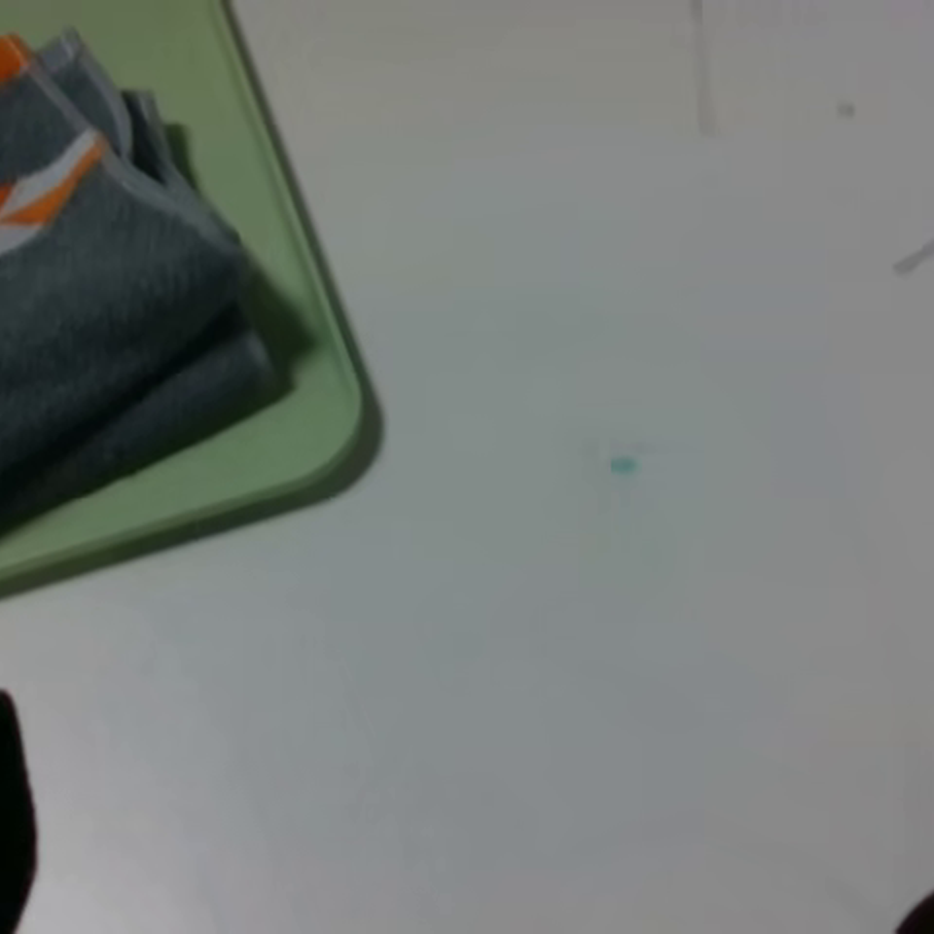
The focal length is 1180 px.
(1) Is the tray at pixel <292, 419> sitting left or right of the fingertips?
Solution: Left.
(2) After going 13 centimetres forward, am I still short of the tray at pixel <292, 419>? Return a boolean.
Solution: True
